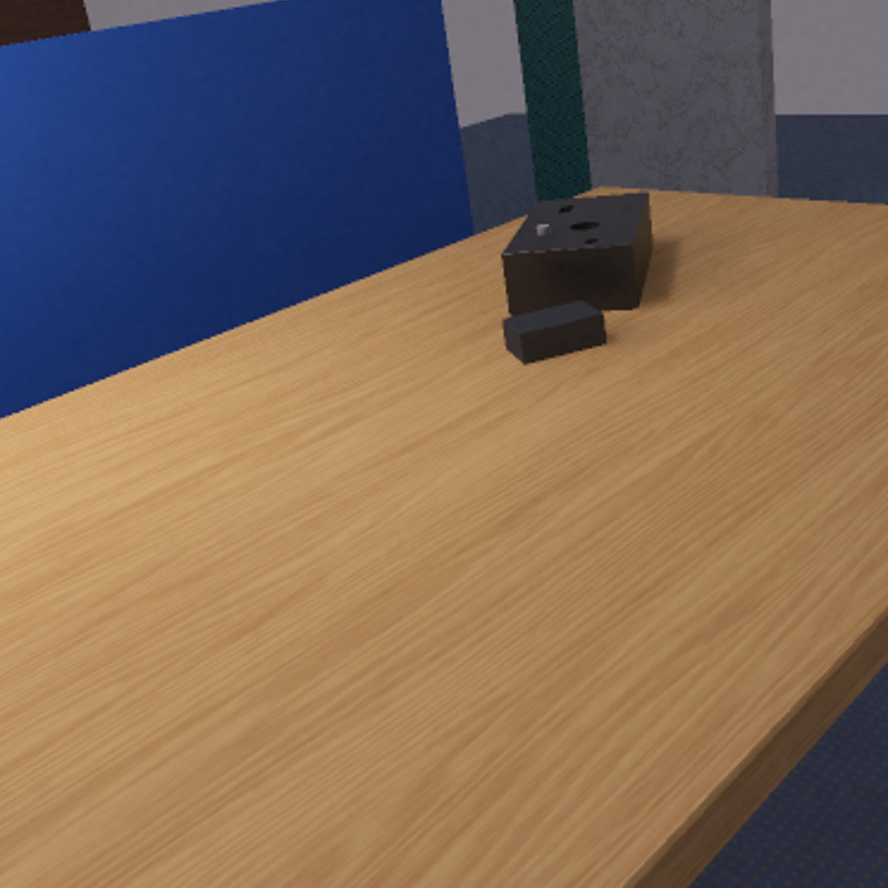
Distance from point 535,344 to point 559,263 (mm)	117
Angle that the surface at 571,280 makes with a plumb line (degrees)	0
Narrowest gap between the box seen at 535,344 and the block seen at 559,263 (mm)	44
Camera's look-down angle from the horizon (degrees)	25
